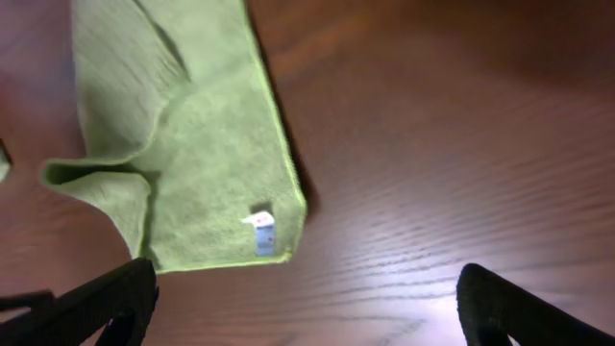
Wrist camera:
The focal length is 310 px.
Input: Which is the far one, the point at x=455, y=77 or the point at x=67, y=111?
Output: point at x=67, y=111
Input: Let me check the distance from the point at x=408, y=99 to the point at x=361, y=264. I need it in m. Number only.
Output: 0.114
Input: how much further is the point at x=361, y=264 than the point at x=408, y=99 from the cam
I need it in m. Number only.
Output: 0.037
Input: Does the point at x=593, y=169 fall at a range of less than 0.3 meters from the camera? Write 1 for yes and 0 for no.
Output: 1
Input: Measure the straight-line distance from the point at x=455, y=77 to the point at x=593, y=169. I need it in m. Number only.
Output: 0.079
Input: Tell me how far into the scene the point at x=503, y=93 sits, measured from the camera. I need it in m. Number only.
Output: 0.160
